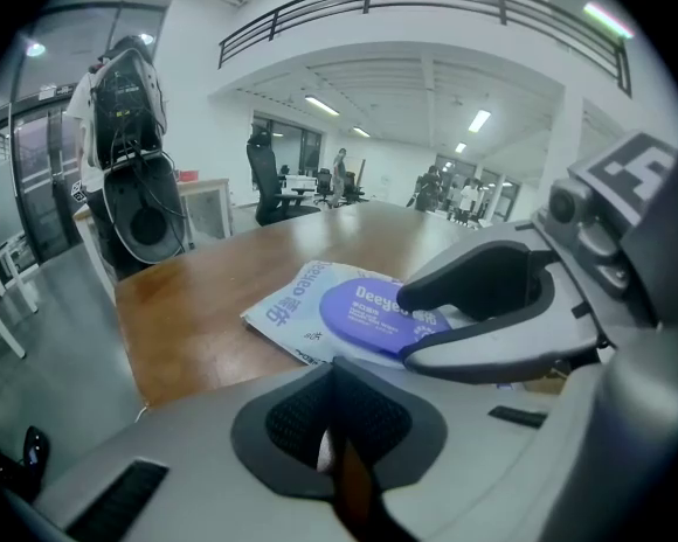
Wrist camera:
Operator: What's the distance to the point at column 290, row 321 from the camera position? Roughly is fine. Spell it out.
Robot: twelve centimetres
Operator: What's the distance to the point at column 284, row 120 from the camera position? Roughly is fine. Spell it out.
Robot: three hundred seventy-seven centimetres
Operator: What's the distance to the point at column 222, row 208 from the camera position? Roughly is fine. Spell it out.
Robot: one hundred nine centimetres
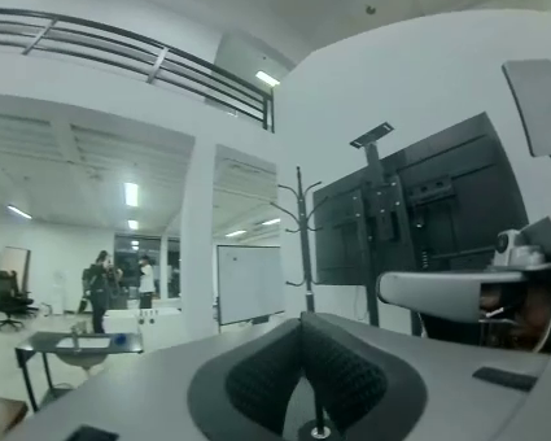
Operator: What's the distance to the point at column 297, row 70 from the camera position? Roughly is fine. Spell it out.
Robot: two hundred fourteen centimetres
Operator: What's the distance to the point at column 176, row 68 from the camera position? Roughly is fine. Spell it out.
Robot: one hundred eighty-three centimetres
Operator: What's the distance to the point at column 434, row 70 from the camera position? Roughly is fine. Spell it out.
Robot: eighty centimetres
